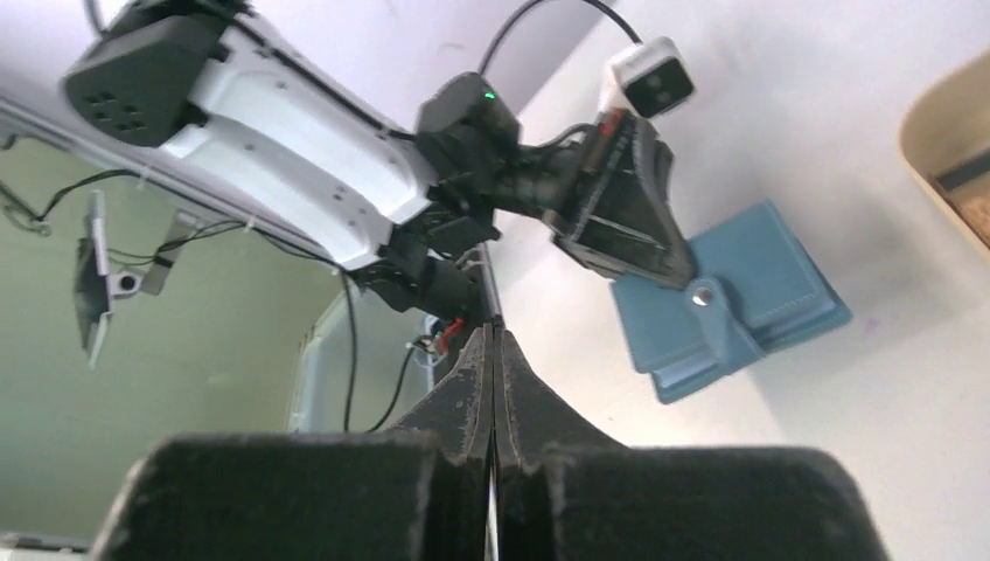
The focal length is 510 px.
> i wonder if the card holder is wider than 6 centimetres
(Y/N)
Y
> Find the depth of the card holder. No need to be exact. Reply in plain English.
Roughly 25 centimetres from the viewpoint.
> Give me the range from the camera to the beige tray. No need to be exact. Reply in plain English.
Somewhere near 26 centimetres.
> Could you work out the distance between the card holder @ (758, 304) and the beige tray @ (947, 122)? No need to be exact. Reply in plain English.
roughly 14 centimetres
